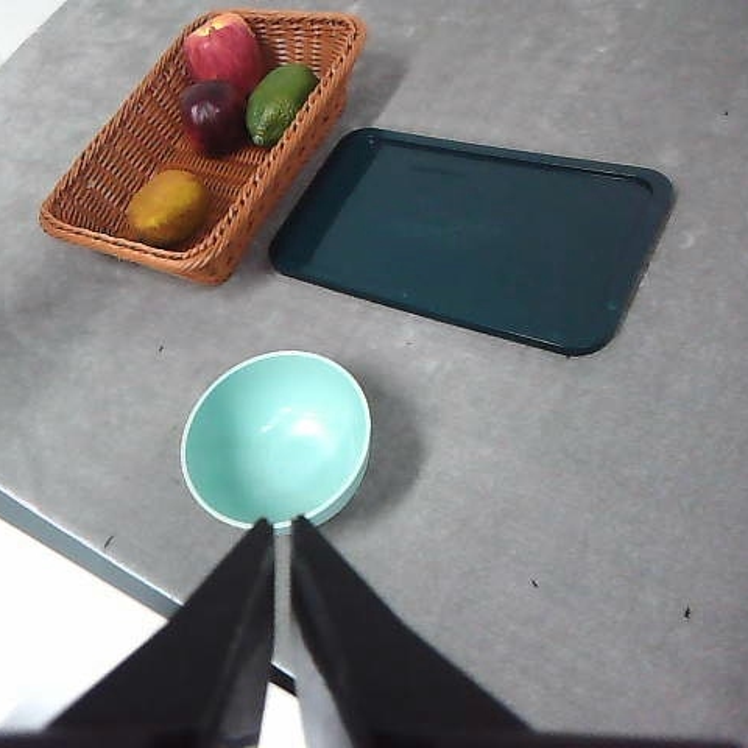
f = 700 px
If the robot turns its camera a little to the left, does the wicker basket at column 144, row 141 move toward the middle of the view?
Yes.
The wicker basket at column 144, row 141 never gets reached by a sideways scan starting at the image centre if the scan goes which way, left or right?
Right.
